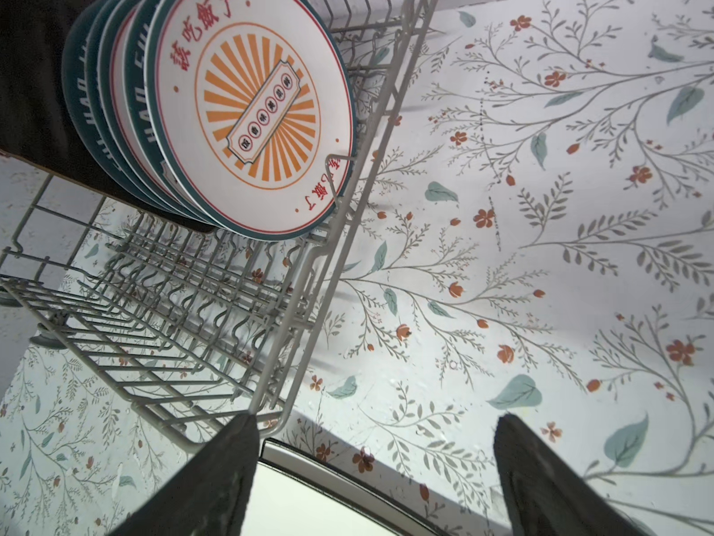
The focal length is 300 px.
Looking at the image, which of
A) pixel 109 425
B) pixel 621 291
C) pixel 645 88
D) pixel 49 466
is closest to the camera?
pixel 621 291

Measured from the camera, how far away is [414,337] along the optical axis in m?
0.239

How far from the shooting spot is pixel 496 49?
0.279m

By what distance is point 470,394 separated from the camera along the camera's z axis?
0.210m

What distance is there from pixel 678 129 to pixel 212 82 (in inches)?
12.95

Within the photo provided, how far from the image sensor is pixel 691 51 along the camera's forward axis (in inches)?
8.03

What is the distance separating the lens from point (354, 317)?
268mm

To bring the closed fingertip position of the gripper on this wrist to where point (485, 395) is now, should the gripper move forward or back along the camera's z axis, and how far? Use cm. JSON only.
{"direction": "forward", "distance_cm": 11.1}

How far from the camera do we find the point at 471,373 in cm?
21.4

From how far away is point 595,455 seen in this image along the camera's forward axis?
17.2cm

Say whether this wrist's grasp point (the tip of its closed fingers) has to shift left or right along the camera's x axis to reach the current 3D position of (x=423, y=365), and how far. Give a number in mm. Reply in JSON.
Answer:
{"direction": "right", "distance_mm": 47}

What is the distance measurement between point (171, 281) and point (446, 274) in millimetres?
339

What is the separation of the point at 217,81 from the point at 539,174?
9.81 inches

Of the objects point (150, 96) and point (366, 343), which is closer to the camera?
point (150, 96)

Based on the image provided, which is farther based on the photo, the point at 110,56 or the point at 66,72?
the point at 66,72

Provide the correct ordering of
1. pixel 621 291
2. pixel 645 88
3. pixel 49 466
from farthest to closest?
pixel 49 466 > pixel 645 88 > pixel 621 291

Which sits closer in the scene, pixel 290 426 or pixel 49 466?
pixel 290 426

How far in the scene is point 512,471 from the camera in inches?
3.23

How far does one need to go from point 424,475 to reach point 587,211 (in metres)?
0.213

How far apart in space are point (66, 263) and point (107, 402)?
0.193 m

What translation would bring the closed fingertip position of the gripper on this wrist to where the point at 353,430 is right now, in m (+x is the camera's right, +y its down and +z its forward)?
(-0.007, 0.072, 0.146)

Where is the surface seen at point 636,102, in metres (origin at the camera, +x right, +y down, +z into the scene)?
(0.215, -0.119, 0.212)

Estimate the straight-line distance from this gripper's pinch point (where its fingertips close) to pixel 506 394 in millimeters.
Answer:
147

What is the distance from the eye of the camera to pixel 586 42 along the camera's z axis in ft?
0.792

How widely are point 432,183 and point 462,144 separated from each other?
0.142 ft

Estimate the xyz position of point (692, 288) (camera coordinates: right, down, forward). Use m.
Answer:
(0.208, 0.012, 0.171)

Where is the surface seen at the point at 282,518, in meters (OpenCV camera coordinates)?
(-0.053, 0.170, 0.226)
